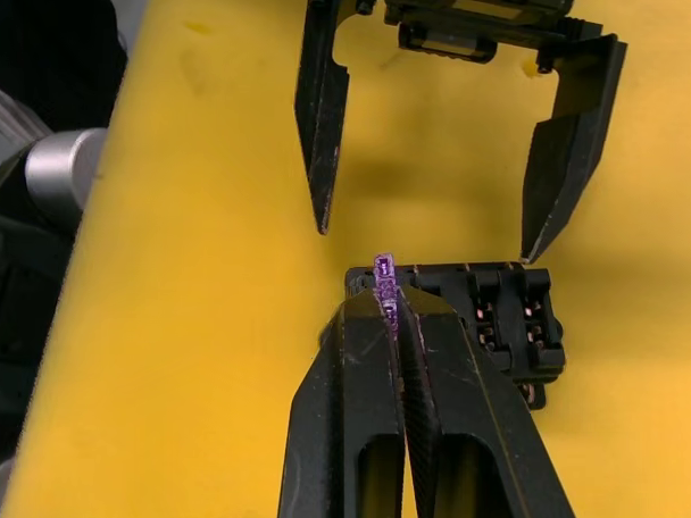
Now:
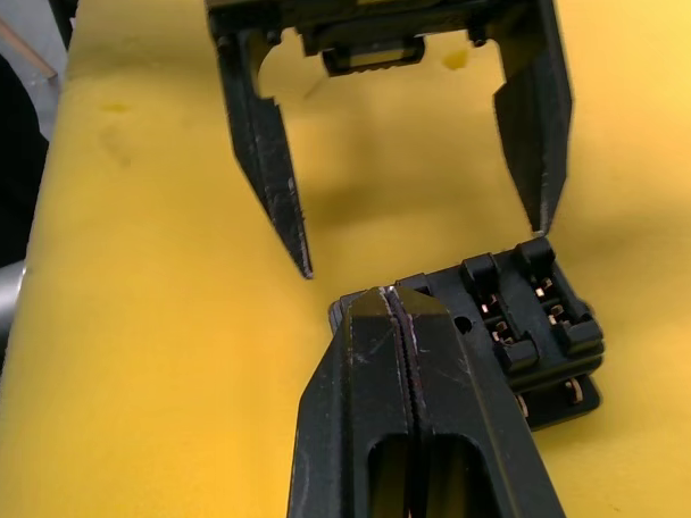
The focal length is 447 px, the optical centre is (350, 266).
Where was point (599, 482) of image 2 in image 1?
hidden
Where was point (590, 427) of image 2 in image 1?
hidden
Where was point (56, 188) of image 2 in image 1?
[137, 102]
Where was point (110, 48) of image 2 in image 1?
out of view
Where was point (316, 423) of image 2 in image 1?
on the gripper
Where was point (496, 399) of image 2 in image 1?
on the gripper
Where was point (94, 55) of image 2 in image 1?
out of view
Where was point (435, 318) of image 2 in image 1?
on the gripper
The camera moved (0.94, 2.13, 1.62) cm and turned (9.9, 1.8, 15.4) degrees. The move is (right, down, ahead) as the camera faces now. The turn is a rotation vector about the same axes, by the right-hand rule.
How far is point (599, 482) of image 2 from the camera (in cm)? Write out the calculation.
Same point in image 1: hidden, so can't triangulate
Estimated depth: about 11.4 cm
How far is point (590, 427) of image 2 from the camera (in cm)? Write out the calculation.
Same point in image 1: hidden, so can't triangulate
Estimated depth: about 12.1 cm
